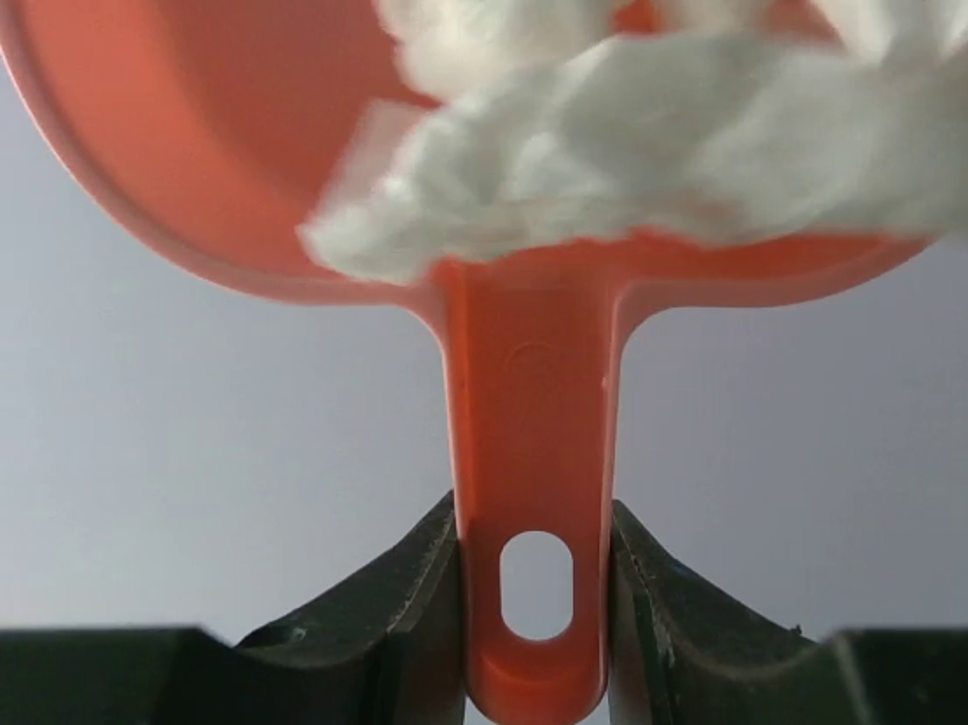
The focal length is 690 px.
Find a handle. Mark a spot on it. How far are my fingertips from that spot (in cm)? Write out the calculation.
Where the fingertips would meet: at (539, 508), depth: about 14.9 cm
Handle: at (530, 341), depth: about 10.2 cm
Ahead = object depth - fingertip depth = 10.2 - 14.9 = -4.7 cm
Right of the fingertips: about -0.1 cm
Down from the fingertips: about -3.0 cm
Straight-line distance = sqrt(ahead^2 + right^2 + down^2) = sqrt((-4.7)^2 + (-0.1)^2 + (-3.0)^2) = 5.6 cm
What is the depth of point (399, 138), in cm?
8.7
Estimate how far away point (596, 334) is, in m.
0.101
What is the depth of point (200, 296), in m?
0.336
